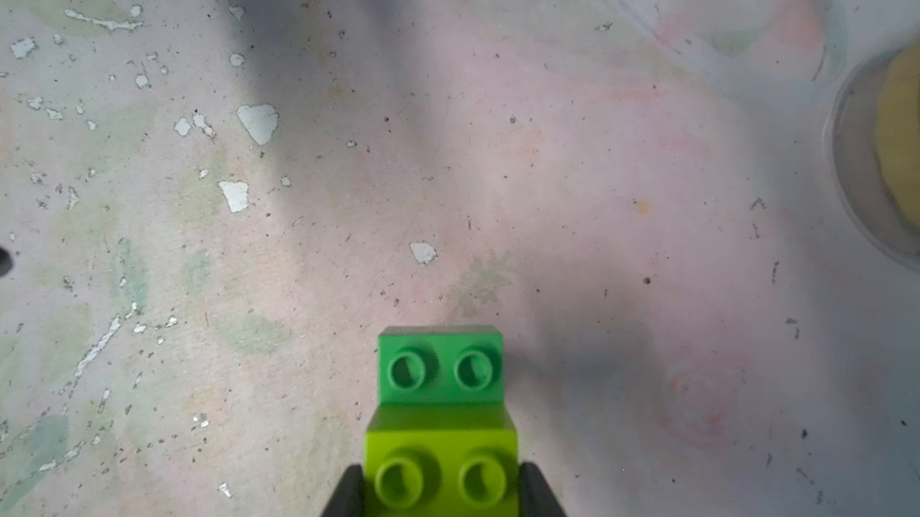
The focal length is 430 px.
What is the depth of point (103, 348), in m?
0.21
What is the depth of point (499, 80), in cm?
21.8
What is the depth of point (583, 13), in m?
0.22
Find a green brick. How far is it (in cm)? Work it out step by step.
Location: (439, 364)
Endpoints: (378, 366), (501, 365)
Apparent span = sqrt((501 - 378)^2 + (366 - 365)^2) = 123 px
Actual span: about 2.8 cm
Distance from the camera = focal length * actual span / apparent span = 430 * 2.8 / 123 = 9.8 cm
